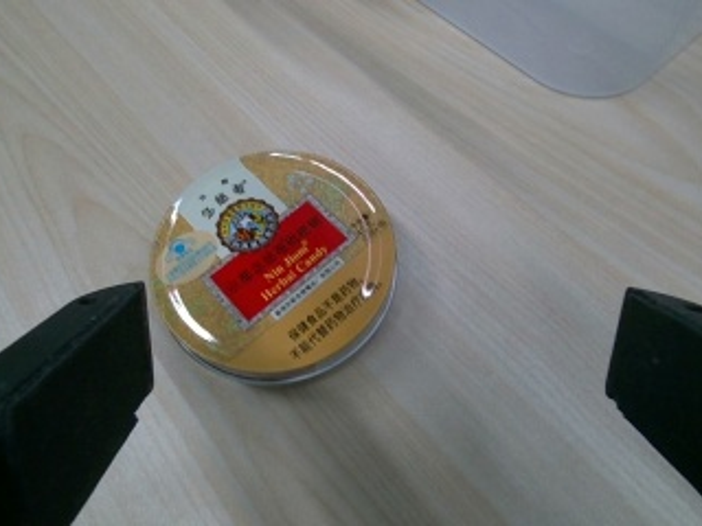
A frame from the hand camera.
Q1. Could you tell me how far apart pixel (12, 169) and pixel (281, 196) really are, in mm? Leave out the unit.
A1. 115

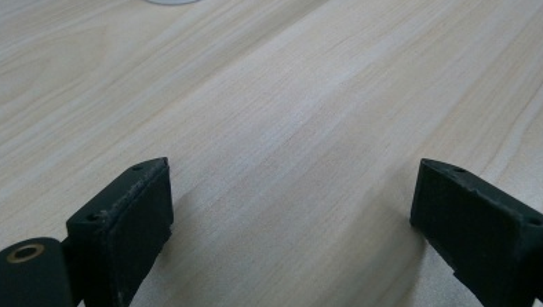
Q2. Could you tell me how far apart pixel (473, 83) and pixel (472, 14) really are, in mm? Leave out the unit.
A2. 50

